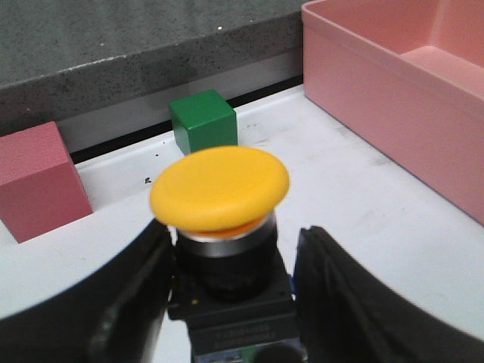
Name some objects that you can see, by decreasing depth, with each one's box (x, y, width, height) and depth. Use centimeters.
green block: [169, 90, 68, 65], 32.7 cm
pink plastic bin: [302, 0, 182, 224], 29.0 cm
red block: [0, 122, 92, 121], 27.8 cm

